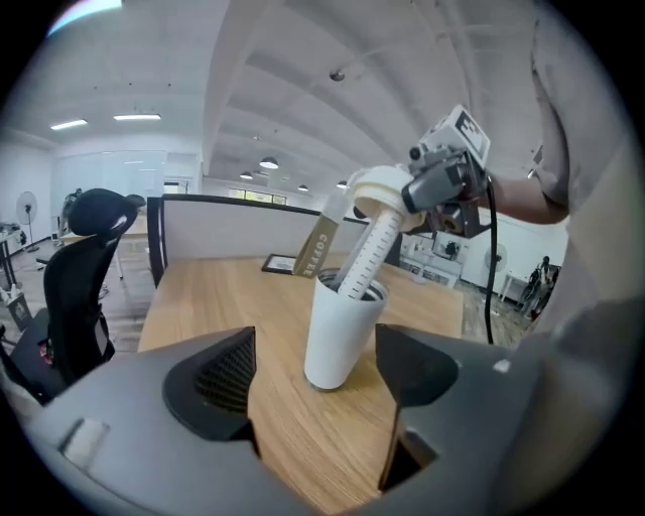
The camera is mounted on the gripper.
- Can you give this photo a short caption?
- A gripper-mounted camera looks over a wooden office desk where a white tube with dark markings is held in a white cup.
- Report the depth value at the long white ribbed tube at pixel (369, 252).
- about 5 inches
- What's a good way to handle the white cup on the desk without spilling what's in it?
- Grip its sides gently and keep it upright.
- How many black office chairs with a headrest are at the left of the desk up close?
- One
